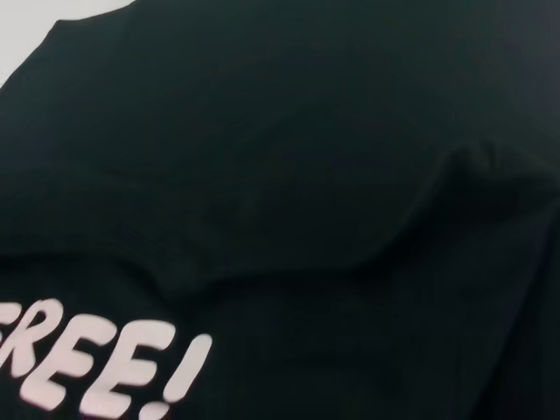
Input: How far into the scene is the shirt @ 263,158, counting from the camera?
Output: 33.9cm
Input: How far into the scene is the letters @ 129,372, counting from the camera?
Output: 26.9cm
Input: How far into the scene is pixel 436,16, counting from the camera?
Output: 37.6cm
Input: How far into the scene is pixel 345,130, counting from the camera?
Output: 33.1cm
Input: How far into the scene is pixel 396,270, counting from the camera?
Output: 25.6cm
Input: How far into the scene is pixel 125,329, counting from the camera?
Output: 28.8cm
